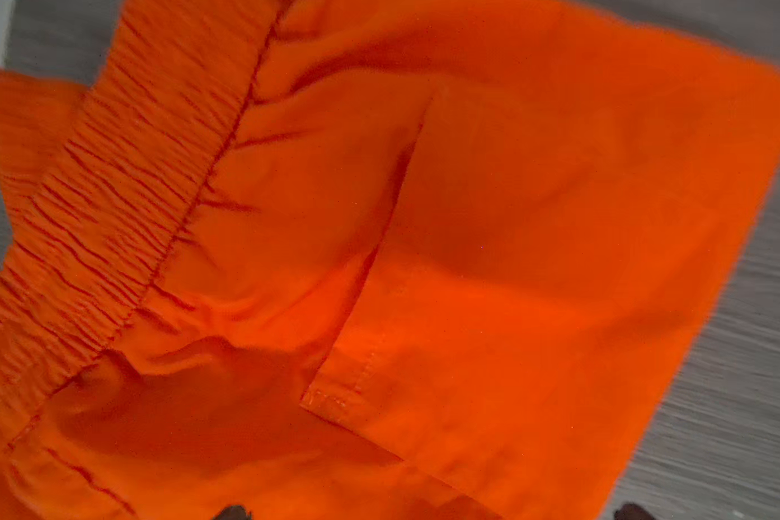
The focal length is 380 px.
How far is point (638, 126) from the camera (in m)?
0.16
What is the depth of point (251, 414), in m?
0.17
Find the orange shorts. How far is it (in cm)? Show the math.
Location: (401, 255)
Edge pixels: (2, 264), (671, 380)
Size in pixels = √((671 − 2)² + (380 − 264)²) = 679 px
Physical size ≈ 28.7 cm
Depth = focal length × physical size / size in pixels = 380 × 28.7 / 679 = 16.1 cm
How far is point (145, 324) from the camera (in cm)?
16.0
